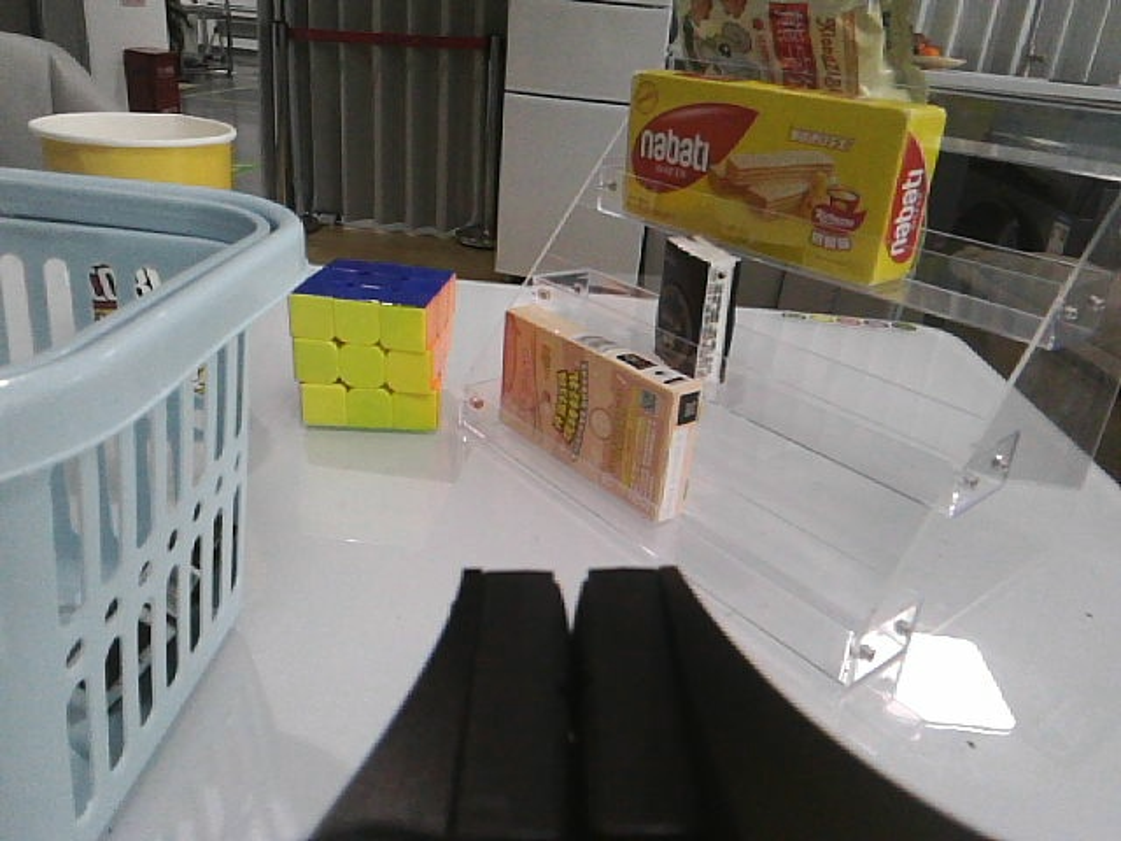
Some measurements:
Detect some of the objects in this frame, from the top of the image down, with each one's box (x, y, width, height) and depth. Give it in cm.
1. snack bag: [678, 0, 247, 102], 47.6 cm
2. yellow nabati wafer box: [625, 70, 321, 214], 46.6 cm
3. yellow bucket: [28, 112, 208, 77], 51.2 cm
4. blue plastic basket: [0, 170, 307, 671], 22.5 cm
5. yellow puzzle cube: [289, 259, 166, 172], 54.9 cm
6. orange cardboard box: [501, 305, 201, 217], 49.0 cm

